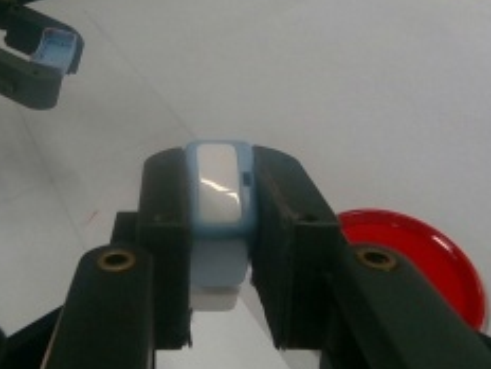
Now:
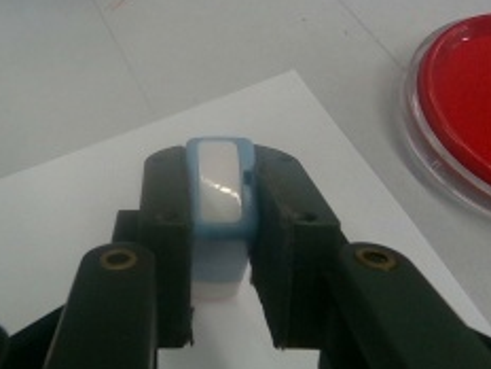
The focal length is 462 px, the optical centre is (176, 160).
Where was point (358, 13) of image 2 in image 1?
hidden
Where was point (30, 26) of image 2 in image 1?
[25, 244]
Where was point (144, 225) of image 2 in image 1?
on the gripper
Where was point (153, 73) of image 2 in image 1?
hidden
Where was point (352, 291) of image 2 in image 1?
on the gripper
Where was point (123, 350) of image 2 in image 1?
on the gripper
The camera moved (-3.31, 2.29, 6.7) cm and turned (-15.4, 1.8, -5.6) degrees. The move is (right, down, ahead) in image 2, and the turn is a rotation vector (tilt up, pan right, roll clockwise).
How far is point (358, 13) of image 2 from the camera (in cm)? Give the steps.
Match in image 1: hidden, so can't triangulate
Depth: about 18.4 cm
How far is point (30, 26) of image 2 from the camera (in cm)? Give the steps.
Match in image 1: (25, 244)
Lens distortion: small
Without the rotation = (25, 244) rotated by (15.4, -1.8, 5.6) degrees = (9, 103)
Disparity in y = 103 - 26 = 77 px
Pixels from centre = 103 - 160 = -57 px
Depth = (focal length * move down - pixels from centre * move ahead) / disparity = (462 * 2.29 - (-57) * 6.7) / 77 = (1057.98 - (-381.9)) / 77 = 1439.88 / 77 = 18.7 cm
